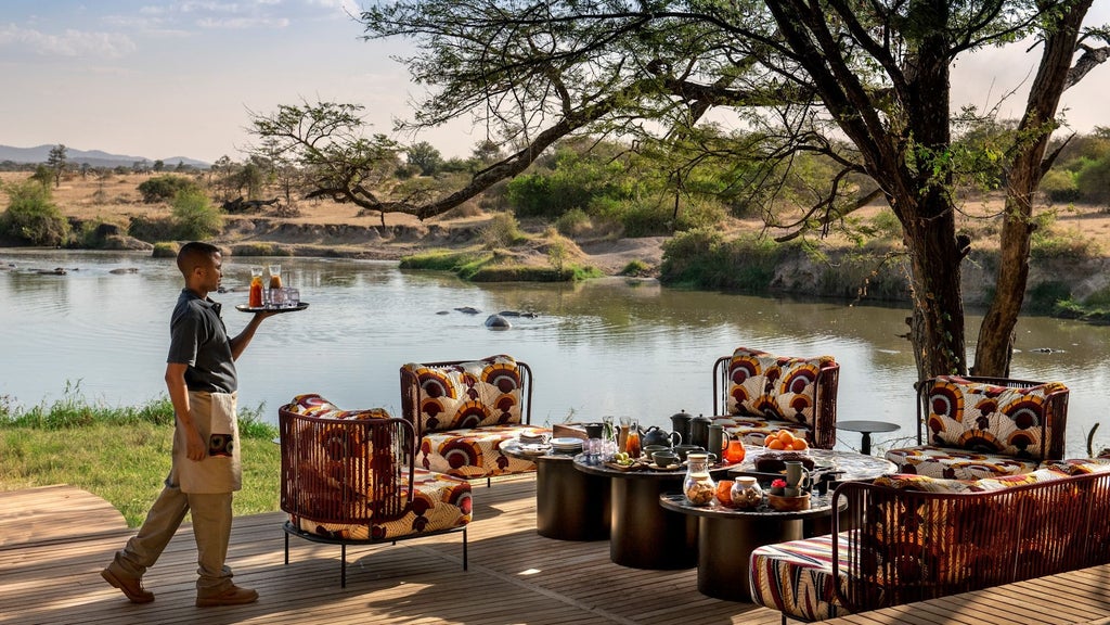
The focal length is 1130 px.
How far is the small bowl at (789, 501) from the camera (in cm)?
419.9
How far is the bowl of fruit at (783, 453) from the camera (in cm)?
504.3
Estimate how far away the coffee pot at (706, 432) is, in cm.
521.1
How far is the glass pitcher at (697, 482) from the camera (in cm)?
434.0
